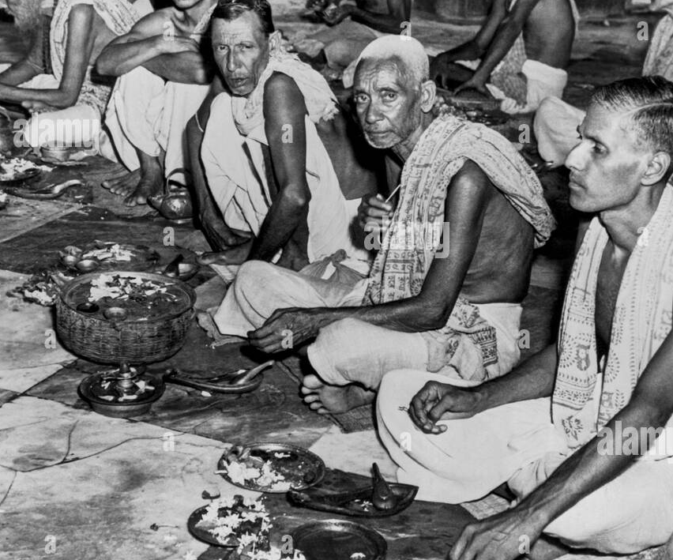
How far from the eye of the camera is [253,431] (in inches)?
191

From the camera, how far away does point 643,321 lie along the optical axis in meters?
3.83

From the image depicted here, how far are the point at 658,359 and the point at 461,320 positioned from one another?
1.26m

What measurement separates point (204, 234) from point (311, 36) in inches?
171

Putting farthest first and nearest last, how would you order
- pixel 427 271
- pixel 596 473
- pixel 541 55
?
pixel 541 55 → pixel 427 271 → pixel 596 473

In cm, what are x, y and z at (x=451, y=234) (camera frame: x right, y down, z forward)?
(42, -17, 460)

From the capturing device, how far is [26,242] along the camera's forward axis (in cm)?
670

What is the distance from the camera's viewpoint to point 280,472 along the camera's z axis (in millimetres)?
4442

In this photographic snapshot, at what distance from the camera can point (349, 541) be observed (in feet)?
13.3

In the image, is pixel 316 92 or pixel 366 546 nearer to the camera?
pixel 366 546

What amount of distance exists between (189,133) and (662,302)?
3.39 metres

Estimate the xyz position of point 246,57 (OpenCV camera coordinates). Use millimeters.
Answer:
(-404, -1005, 5777)

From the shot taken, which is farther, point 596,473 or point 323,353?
point 323,353

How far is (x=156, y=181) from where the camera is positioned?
7.41m

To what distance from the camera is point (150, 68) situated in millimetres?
7405

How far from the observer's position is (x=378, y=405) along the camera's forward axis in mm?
4501

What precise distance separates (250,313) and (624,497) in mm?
2064

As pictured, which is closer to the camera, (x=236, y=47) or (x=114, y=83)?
(x=236, y=47)

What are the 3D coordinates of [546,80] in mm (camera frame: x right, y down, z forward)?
(1559, -1481, 9406)

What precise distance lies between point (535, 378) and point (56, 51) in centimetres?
473

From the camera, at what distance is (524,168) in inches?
185

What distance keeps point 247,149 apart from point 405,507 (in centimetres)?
233

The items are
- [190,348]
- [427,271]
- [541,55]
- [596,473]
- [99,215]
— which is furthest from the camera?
[541,55]
